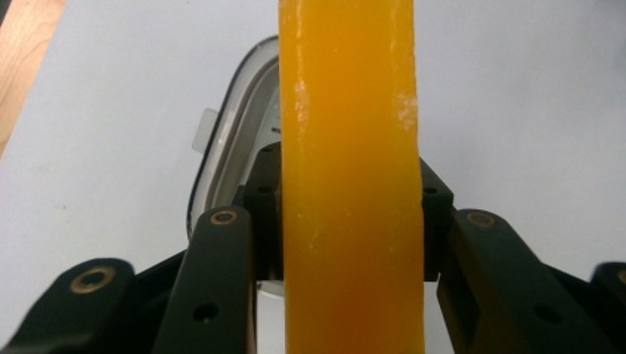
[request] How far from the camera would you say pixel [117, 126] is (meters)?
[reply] 0.212m
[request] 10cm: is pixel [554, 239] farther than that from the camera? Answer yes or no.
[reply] yes
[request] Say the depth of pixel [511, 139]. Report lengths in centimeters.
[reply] 19.8cm
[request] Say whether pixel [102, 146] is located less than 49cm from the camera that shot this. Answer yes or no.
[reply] yes
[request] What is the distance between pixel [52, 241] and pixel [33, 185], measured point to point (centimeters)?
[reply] 4.0cm
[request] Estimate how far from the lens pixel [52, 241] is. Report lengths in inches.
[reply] 8.1in
